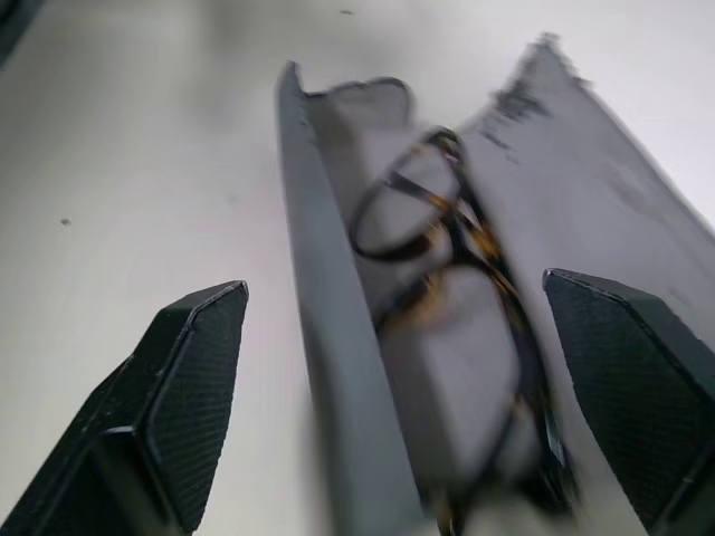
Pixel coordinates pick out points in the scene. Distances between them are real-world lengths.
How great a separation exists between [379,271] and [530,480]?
78mm

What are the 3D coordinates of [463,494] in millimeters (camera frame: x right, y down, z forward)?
(28, 59, 112)

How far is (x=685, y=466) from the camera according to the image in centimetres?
6.1

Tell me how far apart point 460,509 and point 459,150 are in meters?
0.14

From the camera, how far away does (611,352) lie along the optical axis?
0.08m

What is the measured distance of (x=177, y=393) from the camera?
0.210ft

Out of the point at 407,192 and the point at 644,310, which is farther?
the point at 407,192

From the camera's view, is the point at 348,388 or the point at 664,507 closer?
the point at 664,507

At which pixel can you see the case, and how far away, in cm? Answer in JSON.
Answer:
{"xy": [324, 345], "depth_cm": 10.9}

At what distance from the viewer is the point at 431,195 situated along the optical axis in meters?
0.18

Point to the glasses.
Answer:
(459, 241)

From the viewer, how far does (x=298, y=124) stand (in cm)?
15.3

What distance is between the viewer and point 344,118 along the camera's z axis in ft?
0.67

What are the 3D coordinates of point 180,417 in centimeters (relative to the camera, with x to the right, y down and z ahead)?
(-2.6, 2.2, 6.5)

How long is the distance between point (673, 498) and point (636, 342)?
2.3cm

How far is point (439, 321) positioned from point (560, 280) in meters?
0.05

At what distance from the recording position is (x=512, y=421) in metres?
0.12

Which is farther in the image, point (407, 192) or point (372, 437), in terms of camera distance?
point (407, 192)

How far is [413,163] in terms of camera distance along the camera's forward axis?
0.19 meters
